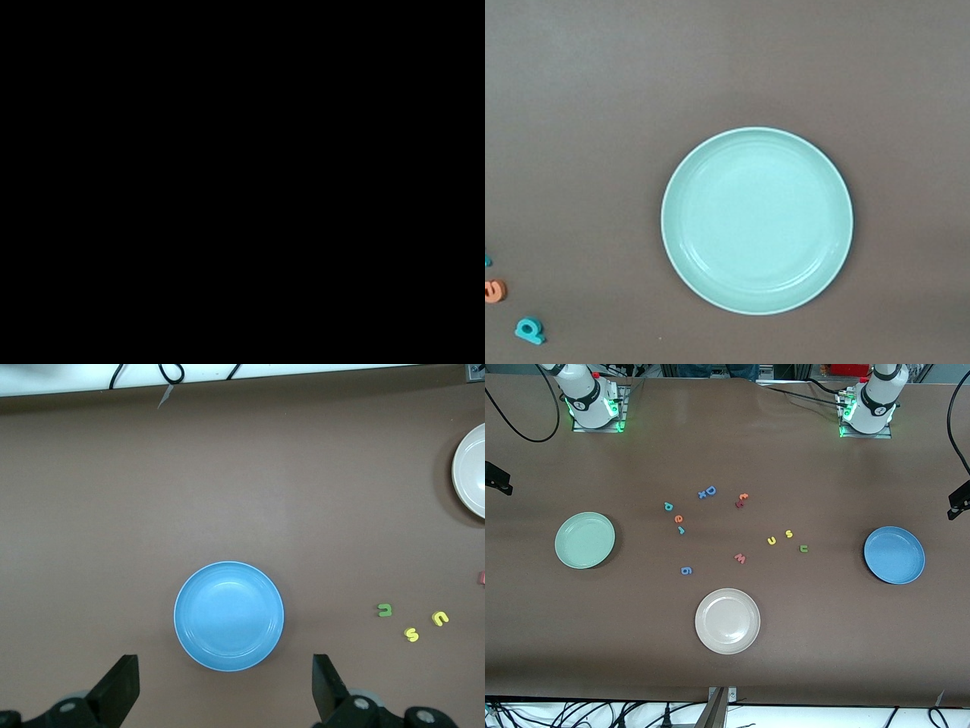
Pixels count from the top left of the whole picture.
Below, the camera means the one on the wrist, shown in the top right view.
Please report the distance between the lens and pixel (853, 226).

54.1 centimeters

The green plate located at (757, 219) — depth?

55.0 centimeters

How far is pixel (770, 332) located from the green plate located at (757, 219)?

13.3 centimeters

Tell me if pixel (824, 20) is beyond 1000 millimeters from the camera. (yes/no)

No

